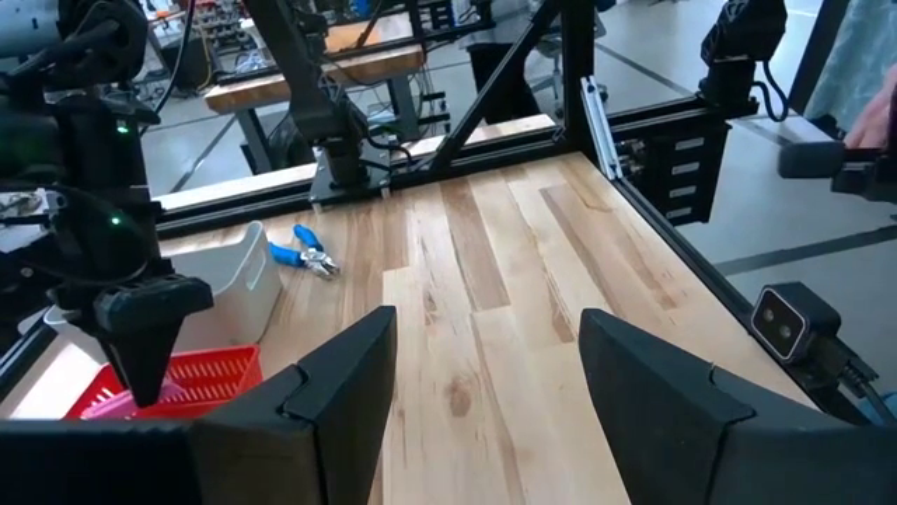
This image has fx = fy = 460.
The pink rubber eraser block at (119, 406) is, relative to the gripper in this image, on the left.
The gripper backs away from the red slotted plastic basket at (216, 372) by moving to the right.
